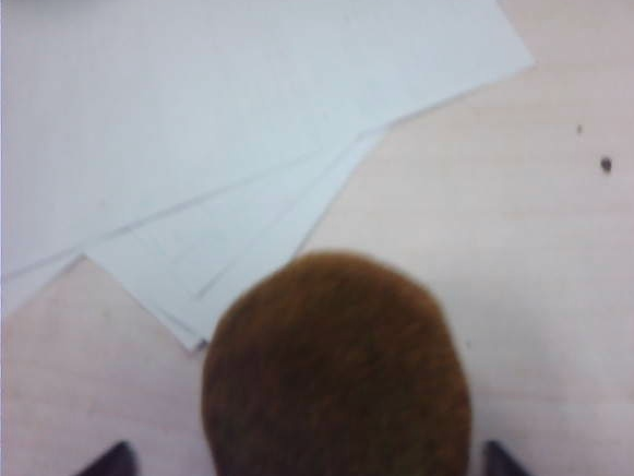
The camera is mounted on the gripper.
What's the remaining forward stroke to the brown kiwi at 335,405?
The brown kiwi at 335,405 is 1.6 centimetres ahead.
